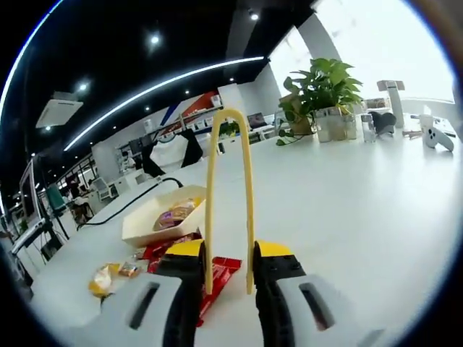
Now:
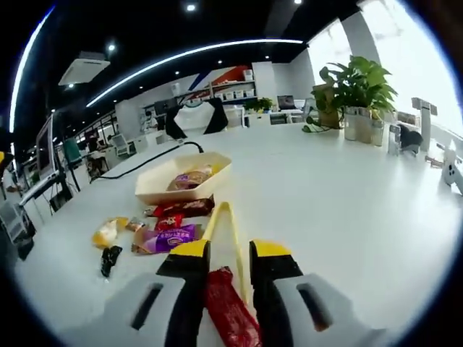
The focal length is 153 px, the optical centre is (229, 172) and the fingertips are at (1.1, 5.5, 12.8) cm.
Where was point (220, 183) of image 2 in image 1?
[203, 215]
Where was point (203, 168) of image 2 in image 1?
[185, 202]
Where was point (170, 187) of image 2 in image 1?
[155, 227]
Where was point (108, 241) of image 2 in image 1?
[104, 288]
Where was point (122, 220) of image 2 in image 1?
[114, 267]
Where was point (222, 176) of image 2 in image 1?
[204, 207]
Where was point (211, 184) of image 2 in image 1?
[195, 218]
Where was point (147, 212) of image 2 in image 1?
[138, 256]
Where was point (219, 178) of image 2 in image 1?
[202, 210]
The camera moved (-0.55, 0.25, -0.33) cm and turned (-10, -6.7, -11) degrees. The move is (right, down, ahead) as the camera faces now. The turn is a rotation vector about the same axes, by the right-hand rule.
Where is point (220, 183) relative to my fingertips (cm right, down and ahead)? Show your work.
Same point in image 1: (203, 215)
Lens distortion: small
Without the rotation = (203, 215) rotated by (10, 6.7, 11) degrees = (217, 183)
Shift in x = 217 − 220 = -3 px, too small to triangulate
Depth by eye ≈ 26.8 cm
Right of the camera = (x − centre x) × depth / focal length = (220 − 229) × 26.8 / 153 = -1.6 cm
Down from the camera = (y − centre y) × depth / focal length = (183 − 172) × 26.8 / 153 = 1.9 cm
From the fingertips = (right, down, depth) − fingertips = (-1.6, 1.9, 26.8) − (1.1, 5.5, 12.8) = (-2.7, -3.6, 14.0) cm
Would the fingertips close on that exact spot? no
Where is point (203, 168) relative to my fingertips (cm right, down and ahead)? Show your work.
Same point in image 1: (185, 202)
Lens distortion: small
Without the rotation = (185, 202) rotated by (10, 6.7, 11) degrees = (202, 168)
Shift in x = 202 − 203 = -1 px, too small to triangulate
Depth by eye ≈ 30.7 cm
Right of the camera = (x − centre x) × depth / focal length = (203 − 229) × 30.7 / 153 = -5.2 cm
Down from the camera = (y − centre y) × depth / focal length = (168 − 172) × 30.7 / 153 = -0.8 cm
From the fingertips = (right, down, depth) − fingertips = (-5.2, -0.8, 30.7) − (1.1, 5.5, 12.8) = (-6.3, -6.3, 17.9) cm
Would the fingertips close on that exact spot? no
